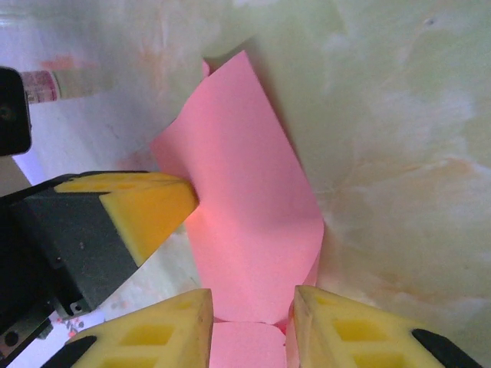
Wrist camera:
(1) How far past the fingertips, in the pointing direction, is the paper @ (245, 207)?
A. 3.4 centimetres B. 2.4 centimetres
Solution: A
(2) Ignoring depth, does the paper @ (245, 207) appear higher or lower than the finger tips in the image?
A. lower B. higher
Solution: B
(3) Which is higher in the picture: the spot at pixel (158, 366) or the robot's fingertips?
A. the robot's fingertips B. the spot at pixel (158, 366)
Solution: A
